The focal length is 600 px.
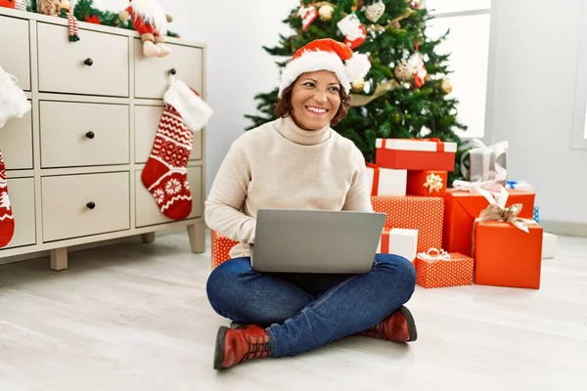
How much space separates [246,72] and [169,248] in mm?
1198

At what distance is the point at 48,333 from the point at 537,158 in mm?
2589

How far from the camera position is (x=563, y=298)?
1.96 metres

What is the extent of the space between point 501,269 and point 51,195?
1577 millimetres

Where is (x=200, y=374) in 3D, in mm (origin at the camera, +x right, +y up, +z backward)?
(-203, -389, -1295)

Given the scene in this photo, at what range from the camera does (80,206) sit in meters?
2.13

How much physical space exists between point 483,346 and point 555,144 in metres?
1.96

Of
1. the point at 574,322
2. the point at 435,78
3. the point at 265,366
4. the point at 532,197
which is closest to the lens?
the point at 265,366

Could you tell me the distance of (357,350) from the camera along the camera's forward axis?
146 centimetres

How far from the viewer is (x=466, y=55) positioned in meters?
3.39

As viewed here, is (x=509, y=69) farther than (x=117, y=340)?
Yes

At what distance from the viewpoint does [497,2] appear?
3.23 metres

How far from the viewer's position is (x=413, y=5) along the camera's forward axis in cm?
275

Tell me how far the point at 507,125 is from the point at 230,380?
2.49 m

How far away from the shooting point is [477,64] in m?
3.37

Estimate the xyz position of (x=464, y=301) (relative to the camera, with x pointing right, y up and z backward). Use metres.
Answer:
(0.54, -0.34, -1.91)

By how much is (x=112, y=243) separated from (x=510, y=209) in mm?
1726

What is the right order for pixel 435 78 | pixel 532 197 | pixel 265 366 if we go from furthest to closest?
1. pixel 435 78
2. pixel 532 197
3. pixel 265 366

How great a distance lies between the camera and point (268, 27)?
348 centimetres

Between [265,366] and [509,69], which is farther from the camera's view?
[509,69]

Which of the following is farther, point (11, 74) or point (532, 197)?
point (532, 197)

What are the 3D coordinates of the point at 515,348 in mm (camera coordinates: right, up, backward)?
(556, -384, -1499)

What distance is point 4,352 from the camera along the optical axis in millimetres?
1413
